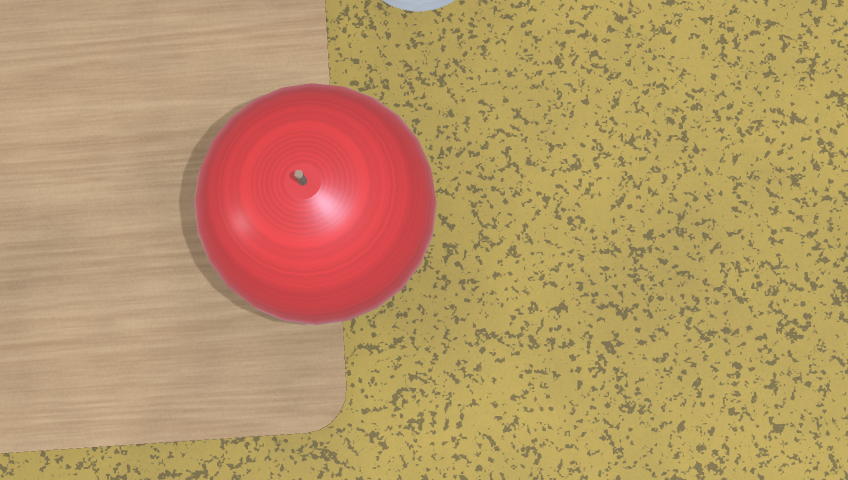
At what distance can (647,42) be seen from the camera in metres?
0.599

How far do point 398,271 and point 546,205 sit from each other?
0.072 m

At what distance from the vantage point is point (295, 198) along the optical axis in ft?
1.720

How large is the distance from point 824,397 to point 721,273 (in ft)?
0.169

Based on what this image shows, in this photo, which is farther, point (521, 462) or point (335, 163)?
point (521, 462)

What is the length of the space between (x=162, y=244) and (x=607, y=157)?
0.150 m

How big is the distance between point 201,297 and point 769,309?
185mm

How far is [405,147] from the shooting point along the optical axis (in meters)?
0.541

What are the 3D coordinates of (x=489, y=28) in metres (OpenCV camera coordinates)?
(0.022, -0.071, 0.603)

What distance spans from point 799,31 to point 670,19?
4.3 centimetres

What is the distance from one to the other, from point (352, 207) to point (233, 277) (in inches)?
1.77

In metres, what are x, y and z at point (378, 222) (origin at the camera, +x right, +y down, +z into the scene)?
(-0.013, -0.005, 0.529)

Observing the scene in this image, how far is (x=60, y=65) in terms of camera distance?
607mm

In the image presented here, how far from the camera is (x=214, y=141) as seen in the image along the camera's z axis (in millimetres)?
548

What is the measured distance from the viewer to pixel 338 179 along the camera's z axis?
52.5 centimetres

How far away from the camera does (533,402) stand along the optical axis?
1.905ft

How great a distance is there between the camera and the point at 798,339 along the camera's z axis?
0.580m

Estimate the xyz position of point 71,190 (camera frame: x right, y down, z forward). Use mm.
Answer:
(-118, -17, 599)

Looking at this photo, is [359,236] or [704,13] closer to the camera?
[359,236]

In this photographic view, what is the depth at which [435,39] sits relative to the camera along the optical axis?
23.74 inches

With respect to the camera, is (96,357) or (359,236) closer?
(359,236)
